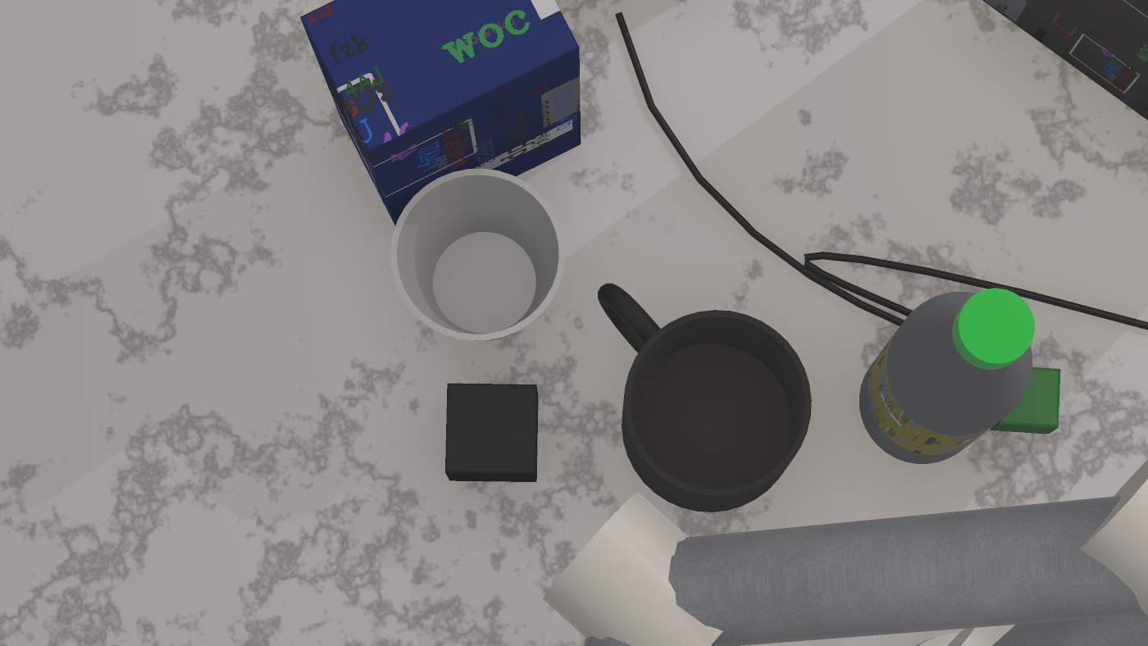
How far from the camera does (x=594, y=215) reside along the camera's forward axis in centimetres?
124.7

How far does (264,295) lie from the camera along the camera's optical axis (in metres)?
1.24

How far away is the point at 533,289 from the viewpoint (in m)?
1.24

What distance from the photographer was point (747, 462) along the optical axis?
122.3cm

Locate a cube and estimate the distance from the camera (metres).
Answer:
(491, 432), 1.188 metres

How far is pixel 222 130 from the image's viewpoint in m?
1.25

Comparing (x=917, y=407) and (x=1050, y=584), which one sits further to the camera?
(x=917, y=407)

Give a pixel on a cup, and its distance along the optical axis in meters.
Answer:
[477,254], 1.240 meters

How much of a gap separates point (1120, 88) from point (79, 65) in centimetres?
50.9

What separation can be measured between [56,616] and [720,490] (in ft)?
1.07

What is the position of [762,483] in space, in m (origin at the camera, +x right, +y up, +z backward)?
(0.084, -0.072, -1.143)

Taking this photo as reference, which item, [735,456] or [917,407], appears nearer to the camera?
[917,407]

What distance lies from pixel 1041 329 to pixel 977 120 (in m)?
0.11

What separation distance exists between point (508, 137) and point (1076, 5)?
270 millimetres

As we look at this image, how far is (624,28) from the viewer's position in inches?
49.54

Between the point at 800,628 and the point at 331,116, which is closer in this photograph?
the point at 800,628

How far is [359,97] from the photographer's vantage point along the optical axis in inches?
42.19

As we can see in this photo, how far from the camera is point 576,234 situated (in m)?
1.25

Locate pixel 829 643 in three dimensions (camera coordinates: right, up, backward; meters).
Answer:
(0.121, -0.152, -1.213)
